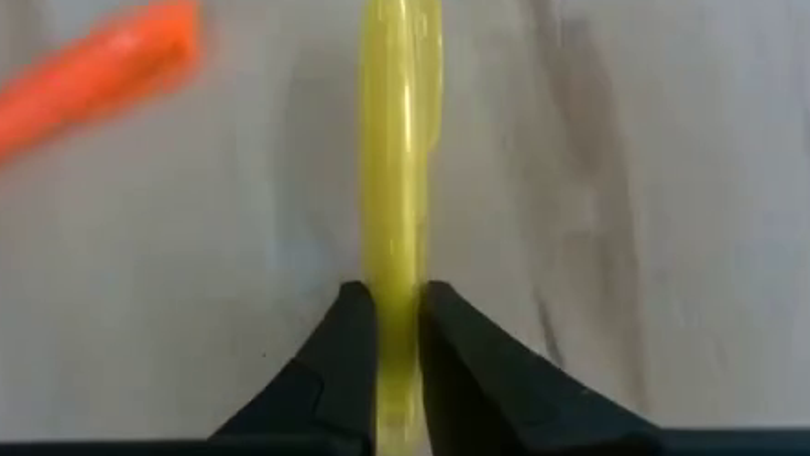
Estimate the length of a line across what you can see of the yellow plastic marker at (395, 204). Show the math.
True size ≈ 1.2 cm
Endpoints: (361, 204), (426, 204)
Apparent size = 426 − 361 = 65 px
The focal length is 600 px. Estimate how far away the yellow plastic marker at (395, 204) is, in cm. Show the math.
Distance = focal length × true size ÷ apparent size = 600 × 1.2 ÷ 65 = 11.1 cm
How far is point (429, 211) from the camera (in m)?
0.121
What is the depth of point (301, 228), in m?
0.123
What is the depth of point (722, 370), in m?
0.114
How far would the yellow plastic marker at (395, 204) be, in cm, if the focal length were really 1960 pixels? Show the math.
Distance = focal length × true size ÷ apparent size = 1960 × 1.2 ÷ 65 = 36.2 cm
